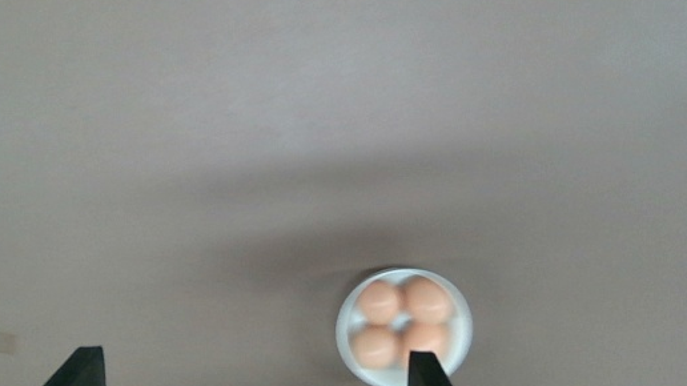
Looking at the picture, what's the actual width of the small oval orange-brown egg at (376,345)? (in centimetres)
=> about 4.5 cm
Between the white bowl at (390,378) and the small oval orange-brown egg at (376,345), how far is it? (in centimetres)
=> about 4.0 cm
